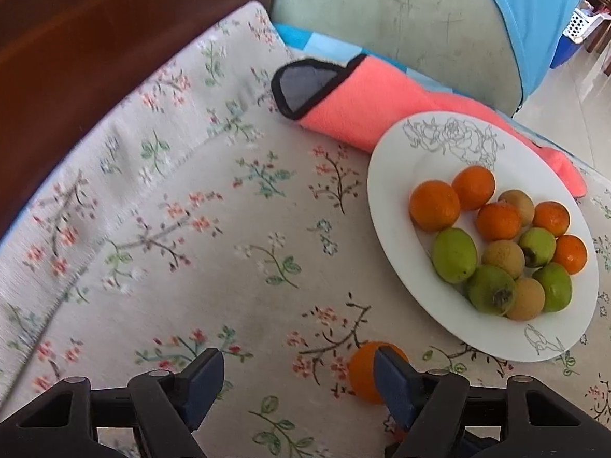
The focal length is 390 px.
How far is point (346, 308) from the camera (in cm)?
21.4
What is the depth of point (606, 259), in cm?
28.4
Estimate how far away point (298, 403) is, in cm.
18.4
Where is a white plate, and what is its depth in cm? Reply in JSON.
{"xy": [430, 146], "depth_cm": 27.2}
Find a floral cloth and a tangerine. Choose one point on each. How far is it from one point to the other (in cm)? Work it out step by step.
Floral cloth: pixel (197, 220), depth ~ 22.7 cm
Tangerine: pixel (434, 202), depth ~ 22.2 cm
Difference across the image ~ 14.3 cm
Depth difference = 22.7 - 22.2 = 0.5 cm
Straight-line distance = sqrt(difference across the image**2 + depth difference**2) = sqrt(14.3**2 + 0.5**2) = 14.3 cm
